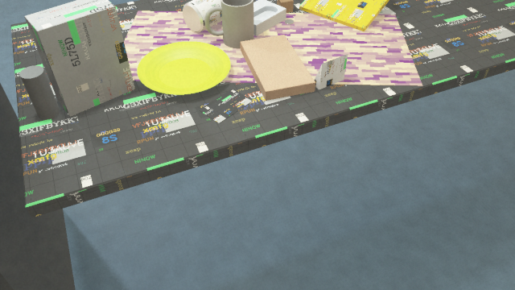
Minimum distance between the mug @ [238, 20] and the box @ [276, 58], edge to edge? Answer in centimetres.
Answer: ~0.7 centimetres.
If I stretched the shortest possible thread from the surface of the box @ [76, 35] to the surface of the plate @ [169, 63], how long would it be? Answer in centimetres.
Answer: ~1.2 centimetres.
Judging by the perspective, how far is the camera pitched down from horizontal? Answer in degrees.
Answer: ~44 deg.
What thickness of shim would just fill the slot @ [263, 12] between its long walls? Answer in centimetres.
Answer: ~3.7 centimetres.
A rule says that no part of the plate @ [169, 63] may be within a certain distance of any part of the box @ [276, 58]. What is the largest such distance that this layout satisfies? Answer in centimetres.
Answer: ~3.6 centimetres.
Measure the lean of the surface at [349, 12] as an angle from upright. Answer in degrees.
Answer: ~76 deg.
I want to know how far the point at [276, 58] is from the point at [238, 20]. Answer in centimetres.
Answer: ~11.2 centimetres.
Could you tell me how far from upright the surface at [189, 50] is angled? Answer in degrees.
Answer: ~67 deg.
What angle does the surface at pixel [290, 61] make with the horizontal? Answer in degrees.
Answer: ~0 deg.
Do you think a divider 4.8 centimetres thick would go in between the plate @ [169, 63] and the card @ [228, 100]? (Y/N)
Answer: N.
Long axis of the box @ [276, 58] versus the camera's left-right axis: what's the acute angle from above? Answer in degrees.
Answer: ~73 deg.
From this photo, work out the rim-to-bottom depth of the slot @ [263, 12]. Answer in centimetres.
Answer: ~1.3 centimetres.
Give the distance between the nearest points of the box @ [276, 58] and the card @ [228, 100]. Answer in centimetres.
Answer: ~2.2 centimetres.
